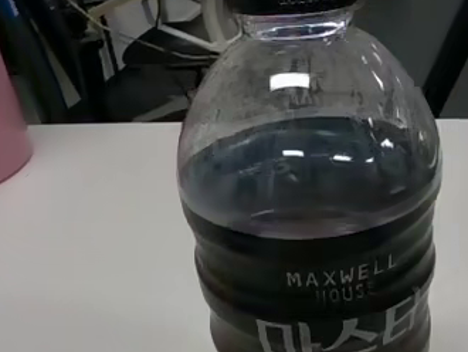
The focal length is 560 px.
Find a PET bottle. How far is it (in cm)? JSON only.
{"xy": [309, 237], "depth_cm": 12.1}
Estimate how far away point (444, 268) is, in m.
0.30
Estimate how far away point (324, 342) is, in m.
0.14
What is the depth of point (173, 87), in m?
2.91
